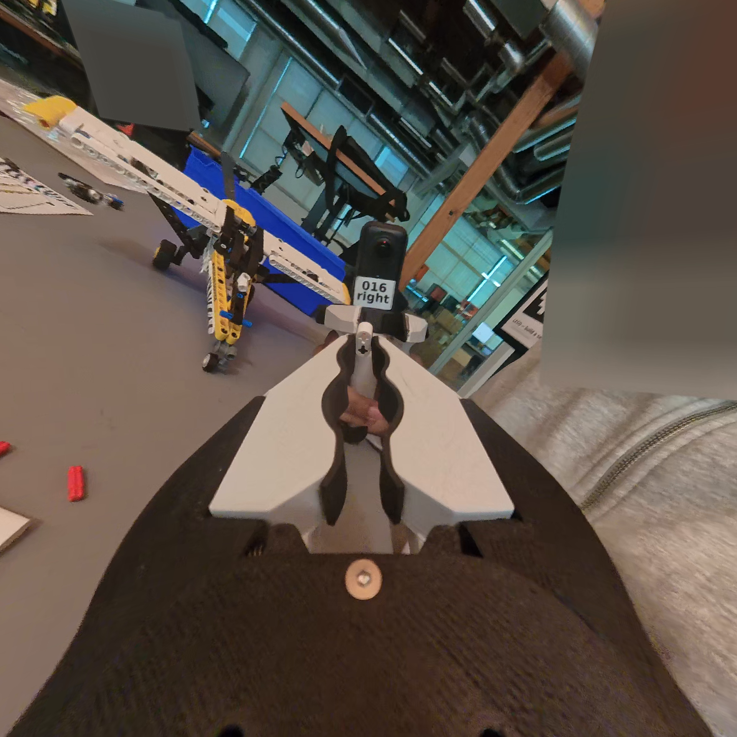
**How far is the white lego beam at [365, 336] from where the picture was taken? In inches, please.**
5.5 in

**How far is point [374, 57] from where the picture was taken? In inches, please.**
167.0 in

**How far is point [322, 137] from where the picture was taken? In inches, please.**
59.1 in

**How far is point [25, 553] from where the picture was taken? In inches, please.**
4.1 in

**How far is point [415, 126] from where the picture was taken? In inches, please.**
184.4 in

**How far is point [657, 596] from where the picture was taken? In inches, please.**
5.4 in

